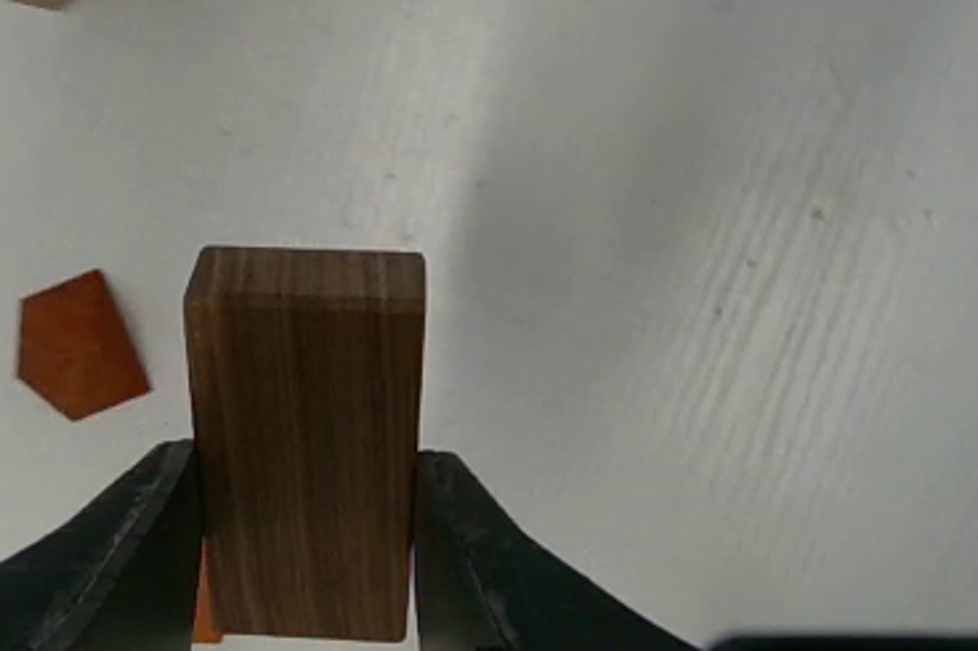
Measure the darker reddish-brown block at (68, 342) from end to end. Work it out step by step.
True size: about 3.8 cm
Edge pixels: (48, 291), (96, 409)
Size in the image = sqrt((96 - 48)^2 + (409 - 291)^2) = 127 px
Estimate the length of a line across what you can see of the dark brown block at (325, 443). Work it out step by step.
True size: about 2.9 cm
Edge pixels: (197, 439), (415, 447)
Size in the image = sqrt((415 - 197)^2 + (447 - 439)^2) = 218 px
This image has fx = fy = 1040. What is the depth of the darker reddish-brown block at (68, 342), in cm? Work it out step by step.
Distance = focal length * true size / size in the image = 1040 * 3.8 / 127 = 31.1 cm
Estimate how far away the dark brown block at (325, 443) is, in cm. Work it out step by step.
Distance = focal length * true size / size in the image = 1040 * 2.9 / 218 = 13.8 cm
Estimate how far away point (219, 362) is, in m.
0.131
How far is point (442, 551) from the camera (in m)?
0.108
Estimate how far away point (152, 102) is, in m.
0.297
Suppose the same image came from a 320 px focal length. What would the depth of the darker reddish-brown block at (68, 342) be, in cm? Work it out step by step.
Distance = focal length * true size / size in the image = 320 * 3.8 / 127 = 9.6 cm
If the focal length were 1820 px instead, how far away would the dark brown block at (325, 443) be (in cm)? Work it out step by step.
Distance = focal length * true size / size in the image = 1820 * 2.9 / 218 = 24.2 cm
